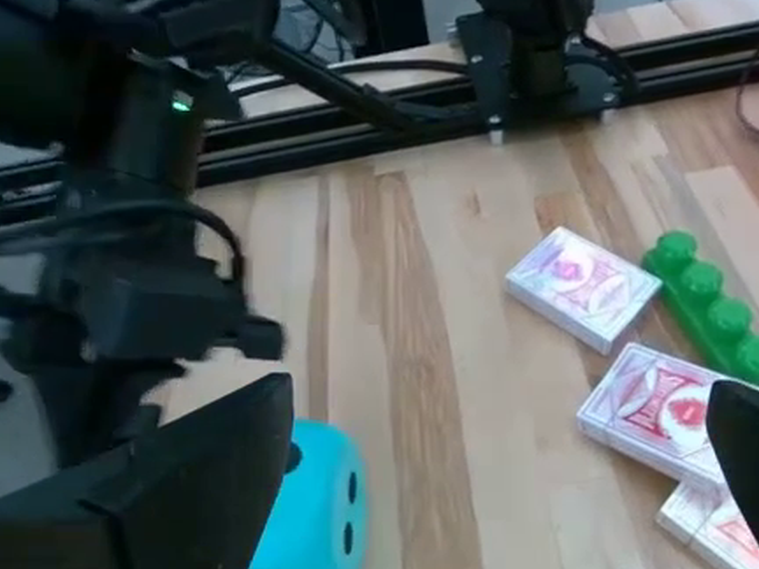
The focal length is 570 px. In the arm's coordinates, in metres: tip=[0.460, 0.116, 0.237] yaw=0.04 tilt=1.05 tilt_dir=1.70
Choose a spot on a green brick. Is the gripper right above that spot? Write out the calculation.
Green brick: pixel (740, 353)
Spot straight below the gripper: below the picture
Offset right in the picture ≈ 0.136 m
Offset up in the picture ≈ 0.140 m
Picture right, in the arm's axes = (cos(yaw), sin(yaw)) = (cos(0.04), sin(0.04)) = (0.999, 0.040)
Picture up, in the arm's axes = (-sin(yaw), cos(yaw)) = (-0.040, 0.999)
Move = offset right × picture right + offset up × picture up = 0.136 × (0.999, 0.040) + 0.140 × (-0.040, 0.999) = (0.130, 0.145) m
Target = tip + move = (0.460, 0.116) + (0.130, 0.145) = (0.590, 0.261) m
Length of the move = √(0.130² + 0.145²) = 0.195 m
Lined up (within 0.02 m)? 0.195 ≥ 0.02, so no
